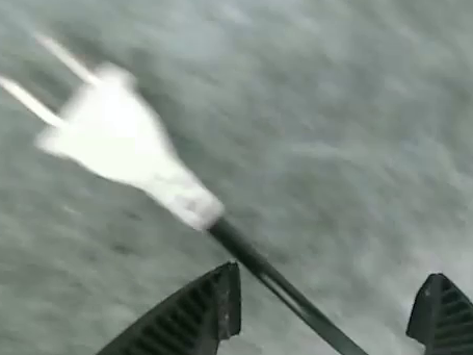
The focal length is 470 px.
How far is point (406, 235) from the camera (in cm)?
15.4
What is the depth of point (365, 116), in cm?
13.8
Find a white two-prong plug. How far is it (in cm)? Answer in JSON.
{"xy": [107, 130], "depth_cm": 11.7}
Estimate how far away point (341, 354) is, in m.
0.159
